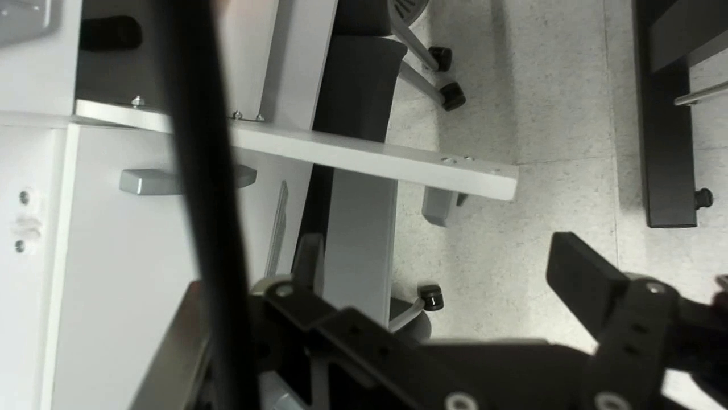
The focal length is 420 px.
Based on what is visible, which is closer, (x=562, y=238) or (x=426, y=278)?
(x=562, y=238)

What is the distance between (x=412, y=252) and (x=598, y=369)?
945 millimetres

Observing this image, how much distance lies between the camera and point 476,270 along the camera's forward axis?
96.2 cm

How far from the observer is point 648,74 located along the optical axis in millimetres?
774

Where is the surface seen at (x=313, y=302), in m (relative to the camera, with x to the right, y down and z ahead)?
(-0.013, 0.025, 0.106)

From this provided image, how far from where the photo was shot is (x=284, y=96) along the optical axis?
0.436 meters

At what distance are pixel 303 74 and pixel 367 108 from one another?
9.9 cm

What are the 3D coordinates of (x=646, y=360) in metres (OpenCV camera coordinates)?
(0.053, 0.029, 0.079)

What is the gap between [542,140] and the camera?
0.891 meters

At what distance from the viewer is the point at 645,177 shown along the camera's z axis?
794 millimetres

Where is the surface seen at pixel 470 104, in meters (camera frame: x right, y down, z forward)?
(0.239, -0.227, 0.937)

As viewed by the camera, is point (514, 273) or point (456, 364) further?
point (514, 273)

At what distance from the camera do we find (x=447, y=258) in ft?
3.233

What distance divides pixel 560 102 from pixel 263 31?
0.701 m

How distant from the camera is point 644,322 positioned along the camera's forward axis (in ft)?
0.297

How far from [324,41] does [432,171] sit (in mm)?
313

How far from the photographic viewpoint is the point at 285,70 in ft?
1.406

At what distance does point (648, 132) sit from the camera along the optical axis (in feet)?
2.564

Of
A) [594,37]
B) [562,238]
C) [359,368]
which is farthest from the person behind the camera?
[594,37]

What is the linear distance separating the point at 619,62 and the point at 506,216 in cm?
37.5

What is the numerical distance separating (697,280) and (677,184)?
0.661 ft

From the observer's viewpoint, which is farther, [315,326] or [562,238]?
[562,238]

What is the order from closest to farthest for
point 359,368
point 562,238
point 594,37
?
point 359,368
point 562,238
point 594,37
